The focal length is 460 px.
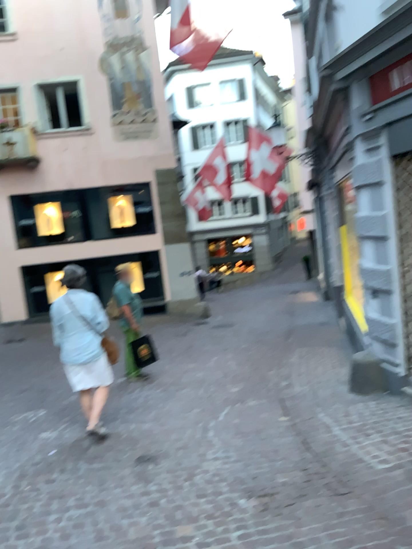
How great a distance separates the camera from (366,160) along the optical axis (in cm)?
453

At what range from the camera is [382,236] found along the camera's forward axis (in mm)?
4590

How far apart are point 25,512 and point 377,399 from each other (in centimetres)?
303

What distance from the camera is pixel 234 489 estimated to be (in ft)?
9.93

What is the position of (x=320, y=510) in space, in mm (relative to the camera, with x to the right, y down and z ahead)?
(656, 1384, 2617)

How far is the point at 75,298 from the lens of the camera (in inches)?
170

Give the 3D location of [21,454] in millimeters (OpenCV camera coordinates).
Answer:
(-1697, 1722, 4230)

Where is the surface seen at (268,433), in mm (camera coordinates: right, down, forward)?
(530, 1382, 3836)

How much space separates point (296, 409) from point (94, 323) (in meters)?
2.05

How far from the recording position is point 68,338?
4.20 metres

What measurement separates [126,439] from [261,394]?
1.41m

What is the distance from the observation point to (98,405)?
4293 mm

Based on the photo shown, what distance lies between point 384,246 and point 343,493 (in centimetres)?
255

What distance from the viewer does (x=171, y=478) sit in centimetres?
324

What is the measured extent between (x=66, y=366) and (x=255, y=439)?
1.86m

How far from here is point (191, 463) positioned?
3.44 m

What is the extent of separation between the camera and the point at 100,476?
344cm

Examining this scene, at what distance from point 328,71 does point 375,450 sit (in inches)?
137
